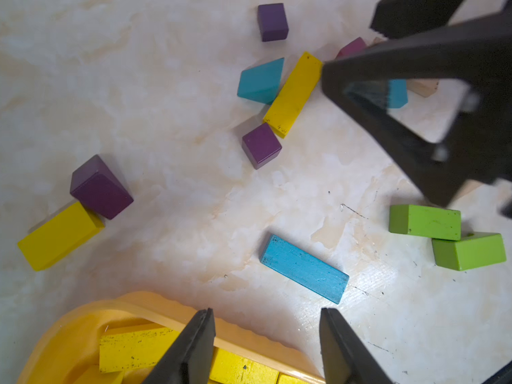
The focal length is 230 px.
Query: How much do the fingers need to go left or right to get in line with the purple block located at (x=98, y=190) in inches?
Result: Left by 5.9 inches
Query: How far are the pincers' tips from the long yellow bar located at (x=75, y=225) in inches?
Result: 8.1 inches
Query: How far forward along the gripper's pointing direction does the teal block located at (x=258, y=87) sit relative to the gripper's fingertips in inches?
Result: 7.7 inches
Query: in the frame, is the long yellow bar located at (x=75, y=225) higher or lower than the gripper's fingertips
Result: Higher
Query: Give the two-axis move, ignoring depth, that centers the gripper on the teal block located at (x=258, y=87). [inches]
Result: Left by 0.2 inches / up by 2.9 inches
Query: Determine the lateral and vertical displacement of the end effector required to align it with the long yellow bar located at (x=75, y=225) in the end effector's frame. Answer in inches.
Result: Left by 6.7 inches / down by 1.1 inches
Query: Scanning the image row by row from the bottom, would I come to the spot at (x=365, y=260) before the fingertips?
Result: No
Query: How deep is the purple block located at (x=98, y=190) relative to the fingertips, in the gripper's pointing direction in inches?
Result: 4.8 inches
